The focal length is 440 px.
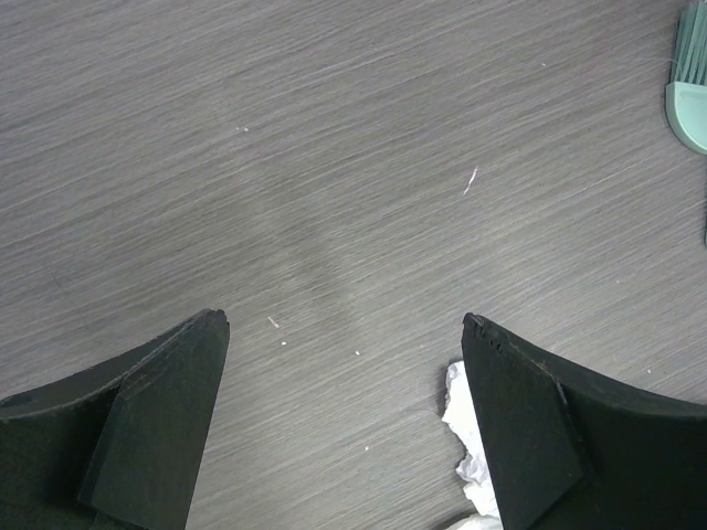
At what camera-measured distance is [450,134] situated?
0.336 metres

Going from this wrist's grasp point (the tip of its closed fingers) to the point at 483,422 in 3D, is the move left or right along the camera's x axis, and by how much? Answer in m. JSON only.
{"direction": "right", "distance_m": 0.041}

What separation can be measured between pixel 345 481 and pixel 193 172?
25.7cm

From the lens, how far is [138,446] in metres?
0.087

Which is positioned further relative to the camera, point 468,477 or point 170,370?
point 468,477

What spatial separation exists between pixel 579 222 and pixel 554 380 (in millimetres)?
301

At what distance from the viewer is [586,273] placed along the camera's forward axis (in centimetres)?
34.6

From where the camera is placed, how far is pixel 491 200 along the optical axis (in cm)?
33.9

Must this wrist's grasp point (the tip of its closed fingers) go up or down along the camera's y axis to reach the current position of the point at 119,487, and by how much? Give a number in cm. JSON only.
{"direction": "down", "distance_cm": 2.3}

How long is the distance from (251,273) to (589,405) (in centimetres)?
27.5

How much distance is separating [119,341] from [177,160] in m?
0.138

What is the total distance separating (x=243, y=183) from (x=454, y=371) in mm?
211

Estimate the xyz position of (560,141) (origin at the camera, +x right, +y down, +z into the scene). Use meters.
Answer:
(0.165, -0.101, 0.345)

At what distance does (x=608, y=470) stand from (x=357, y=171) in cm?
28.5

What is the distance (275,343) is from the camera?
0.322 metres

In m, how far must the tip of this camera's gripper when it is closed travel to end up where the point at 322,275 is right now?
0.178

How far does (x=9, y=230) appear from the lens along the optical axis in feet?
0.997

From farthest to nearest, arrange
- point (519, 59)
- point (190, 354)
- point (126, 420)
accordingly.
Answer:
point (519, 59) → point (190, 354) → point (126, 420)

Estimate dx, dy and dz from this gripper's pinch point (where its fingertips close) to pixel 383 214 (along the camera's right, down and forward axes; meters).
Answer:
(0.026, -0.058, 0.181)

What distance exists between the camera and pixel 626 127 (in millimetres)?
351

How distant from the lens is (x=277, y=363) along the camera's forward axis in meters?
0.322

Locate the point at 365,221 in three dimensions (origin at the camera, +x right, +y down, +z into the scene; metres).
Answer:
(0.008, -0.035, 0.329)

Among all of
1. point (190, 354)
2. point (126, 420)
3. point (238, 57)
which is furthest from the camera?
point (238, 57)

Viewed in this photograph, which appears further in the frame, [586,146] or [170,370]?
[586,146]

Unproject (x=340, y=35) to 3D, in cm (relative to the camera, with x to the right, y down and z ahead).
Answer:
(-1.0, -17.6, 32.8)

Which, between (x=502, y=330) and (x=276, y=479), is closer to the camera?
(x=502, y=330)

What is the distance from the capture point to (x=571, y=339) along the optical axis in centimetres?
34.4
